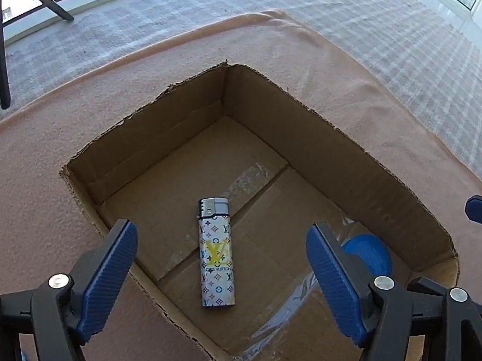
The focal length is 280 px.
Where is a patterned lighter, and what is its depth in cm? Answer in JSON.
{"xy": [216, 257], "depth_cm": 18.1}
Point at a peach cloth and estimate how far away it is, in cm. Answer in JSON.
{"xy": [14, 165], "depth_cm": 21.6}
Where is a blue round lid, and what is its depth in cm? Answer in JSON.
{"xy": [370, 255], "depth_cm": 18.6}
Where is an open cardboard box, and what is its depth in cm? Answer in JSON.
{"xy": [379, 169], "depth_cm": 18.5}
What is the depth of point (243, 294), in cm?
17.8
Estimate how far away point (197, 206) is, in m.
0.212
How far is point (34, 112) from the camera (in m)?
0.253
